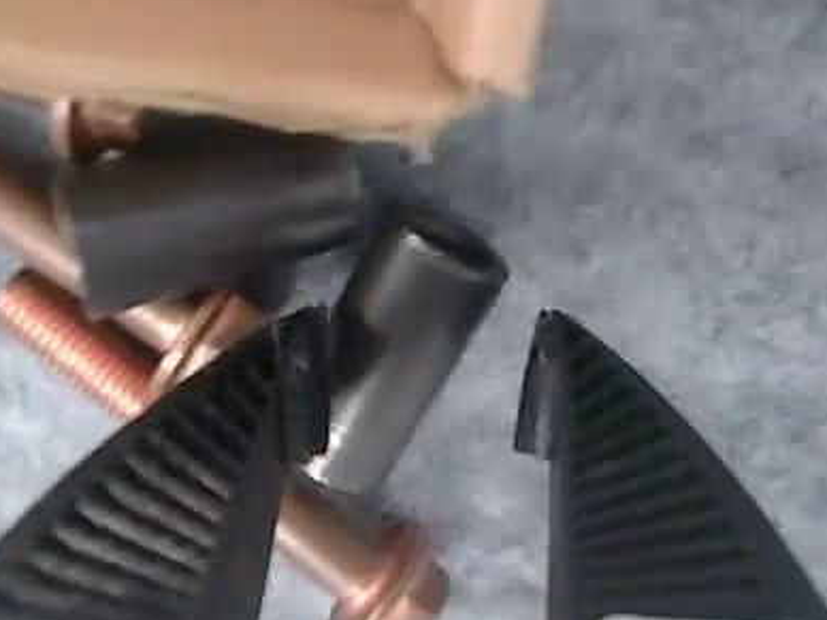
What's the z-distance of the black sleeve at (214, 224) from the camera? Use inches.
It's roughly 5 in from the lens.
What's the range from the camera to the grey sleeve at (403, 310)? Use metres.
Estimated at 0.12 m.
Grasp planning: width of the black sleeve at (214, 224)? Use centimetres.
Just about 2 cm.
